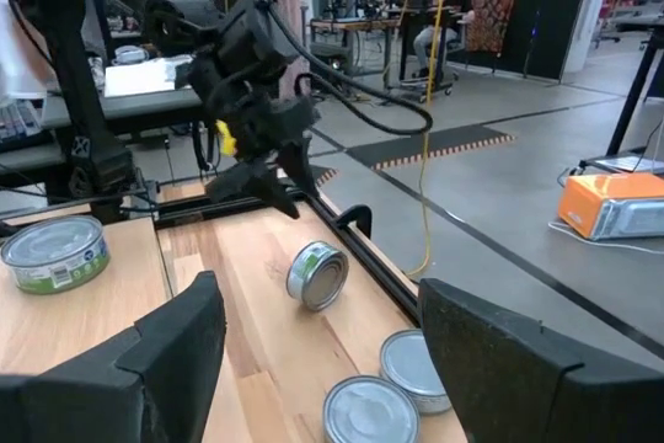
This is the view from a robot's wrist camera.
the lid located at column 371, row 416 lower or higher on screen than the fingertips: lower
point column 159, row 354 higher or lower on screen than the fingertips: lower
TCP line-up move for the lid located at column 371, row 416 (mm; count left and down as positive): [-64, 232]
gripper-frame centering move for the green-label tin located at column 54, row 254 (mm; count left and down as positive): [210, 86]
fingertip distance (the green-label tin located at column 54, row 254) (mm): 310
